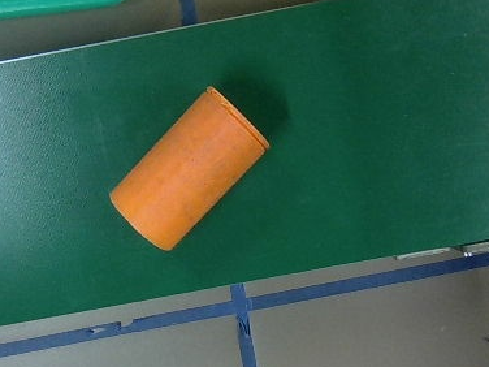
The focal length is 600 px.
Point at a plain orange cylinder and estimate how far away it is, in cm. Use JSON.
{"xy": [211, 146], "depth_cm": 31.8}
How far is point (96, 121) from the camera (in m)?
0.343
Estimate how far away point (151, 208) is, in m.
0.325
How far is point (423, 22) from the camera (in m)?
0.332
